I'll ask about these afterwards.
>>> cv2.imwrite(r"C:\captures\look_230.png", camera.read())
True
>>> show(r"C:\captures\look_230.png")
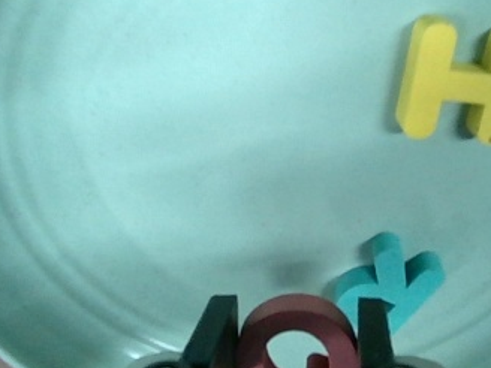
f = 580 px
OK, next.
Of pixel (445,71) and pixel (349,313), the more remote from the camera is pixel (349,313).
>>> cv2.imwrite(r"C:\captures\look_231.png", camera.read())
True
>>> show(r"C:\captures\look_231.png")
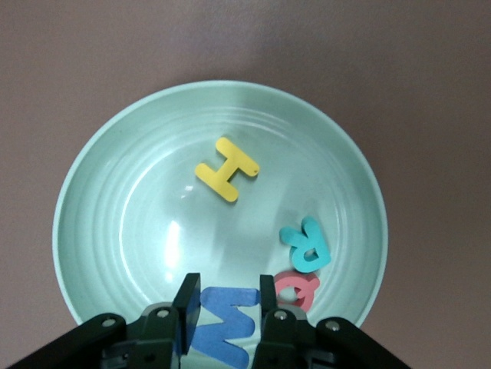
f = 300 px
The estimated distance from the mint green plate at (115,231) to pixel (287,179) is 12 cm.
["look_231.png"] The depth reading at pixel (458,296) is 22 cm.
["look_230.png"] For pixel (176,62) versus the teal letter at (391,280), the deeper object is the teal letter at (391,280).
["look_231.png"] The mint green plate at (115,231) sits 19 cm from the camera.
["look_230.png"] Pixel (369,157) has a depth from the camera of 16 cm.
